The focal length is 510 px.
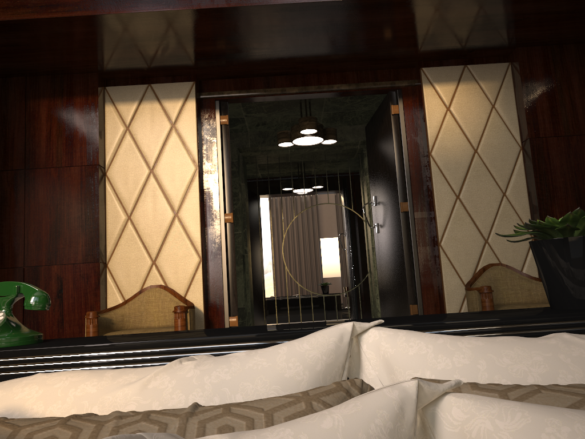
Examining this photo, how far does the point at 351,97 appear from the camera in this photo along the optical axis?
4219 mm

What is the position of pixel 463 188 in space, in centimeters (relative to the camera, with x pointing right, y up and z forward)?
(109, 20, 323)

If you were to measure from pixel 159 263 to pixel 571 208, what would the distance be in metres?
2.57

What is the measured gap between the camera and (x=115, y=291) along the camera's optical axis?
3.14 meters

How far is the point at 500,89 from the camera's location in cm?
334

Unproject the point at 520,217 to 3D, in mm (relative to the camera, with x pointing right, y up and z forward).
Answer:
(1449, 13, 3216)

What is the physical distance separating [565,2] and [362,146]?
8.07 ft

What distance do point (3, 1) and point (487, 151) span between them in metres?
2.91

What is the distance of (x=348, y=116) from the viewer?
4677mm

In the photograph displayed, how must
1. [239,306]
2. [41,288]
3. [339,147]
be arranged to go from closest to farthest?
[41,288], [239,306], [339,147]

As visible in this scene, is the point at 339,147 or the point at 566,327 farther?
the point at 339,147

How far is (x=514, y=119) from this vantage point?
3297 mm

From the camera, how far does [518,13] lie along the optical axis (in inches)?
113

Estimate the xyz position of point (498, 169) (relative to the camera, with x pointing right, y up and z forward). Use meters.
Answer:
(1.32, 0.32, 3.25)

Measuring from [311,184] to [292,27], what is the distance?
2.46 metres

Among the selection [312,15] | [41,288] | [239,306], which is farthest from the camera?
[239,306]

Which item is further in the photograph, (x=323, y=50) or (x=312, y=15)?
(x=323, y=50)

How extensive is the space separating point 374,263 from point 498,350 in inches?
167

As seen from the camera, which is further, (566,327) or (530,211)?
(530,211)

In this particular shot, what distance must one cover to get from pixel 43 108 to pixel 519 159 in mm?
3059

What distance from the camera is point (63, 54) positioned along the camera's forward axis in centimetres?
299

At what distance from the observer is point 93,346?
0.92m

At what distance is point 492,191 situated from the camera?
3231 millimetres
